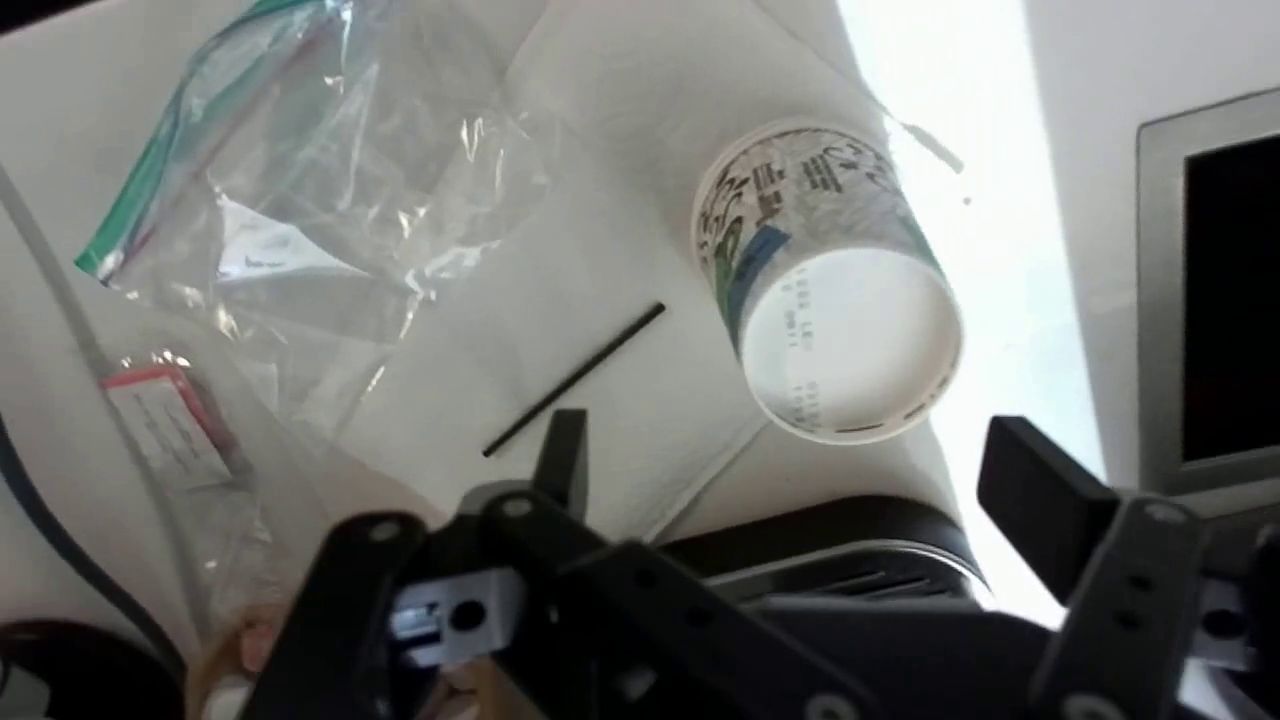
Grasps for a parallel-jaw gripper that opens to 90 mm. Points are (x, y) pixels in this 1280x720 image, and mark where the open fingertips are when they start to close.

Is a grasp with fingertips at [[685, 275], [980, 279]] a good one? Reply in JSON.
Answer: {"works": true}

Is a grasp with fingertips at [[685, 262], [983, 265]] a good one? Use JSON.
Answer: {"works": true}

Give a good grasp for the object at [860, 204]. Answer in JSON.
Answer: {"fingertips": [[699, 328], [960, 229]]}

